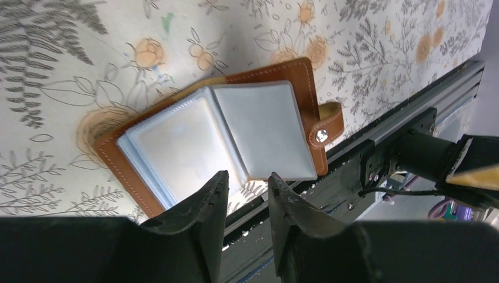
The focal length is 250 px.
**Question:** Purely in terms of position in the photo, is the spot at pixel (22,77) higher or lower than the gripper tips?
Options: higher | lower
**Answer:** higher

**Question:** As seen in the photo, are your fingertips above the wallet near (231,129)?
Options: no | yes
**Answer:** no

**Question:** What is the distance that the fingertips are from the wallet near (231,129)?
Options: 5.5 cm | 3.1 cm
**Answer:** 5.5 cm

